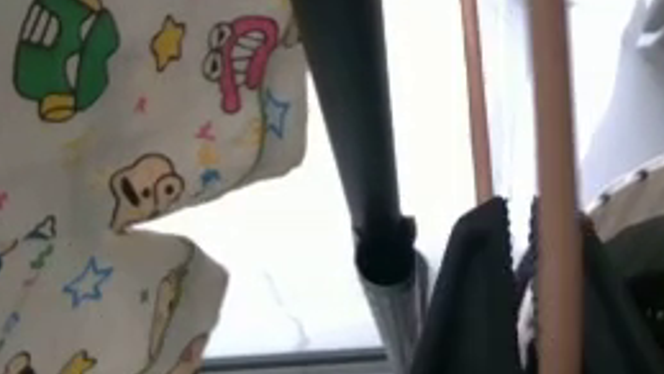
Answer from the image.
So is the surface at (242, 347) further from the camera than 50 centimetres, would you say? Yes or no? yes
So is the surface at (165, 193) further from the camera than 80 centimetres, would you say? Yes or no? no
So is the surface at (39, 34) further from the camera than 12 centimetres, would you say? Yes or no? yes
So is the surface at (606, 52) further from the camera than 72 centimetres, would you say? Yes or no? yes
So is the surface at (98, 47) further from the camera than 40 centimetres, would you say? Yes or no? no
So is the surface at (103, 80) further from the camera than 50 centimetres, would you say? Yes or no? no
